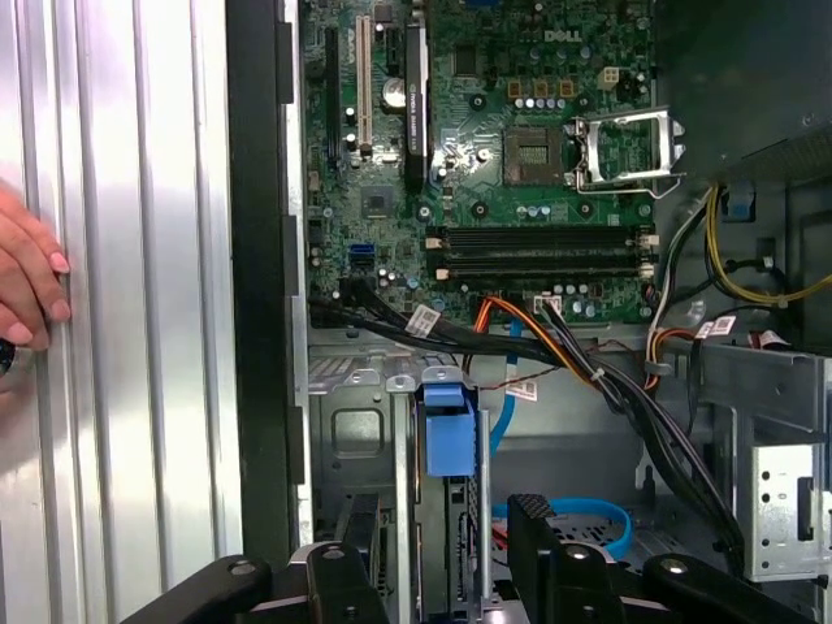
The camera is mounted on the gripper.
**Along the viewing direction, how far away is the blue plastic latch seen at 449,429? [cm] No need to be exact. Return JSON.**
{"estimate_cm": 22}

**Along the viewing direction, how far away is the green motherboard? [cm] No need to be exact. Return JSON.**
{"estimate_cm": 36}

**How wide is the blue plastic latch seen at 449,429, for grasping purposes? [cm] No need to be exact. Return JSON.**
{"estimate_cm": 2}

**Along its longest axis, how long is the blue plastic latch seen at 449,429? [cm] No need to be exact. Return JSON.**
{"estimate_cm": 4}

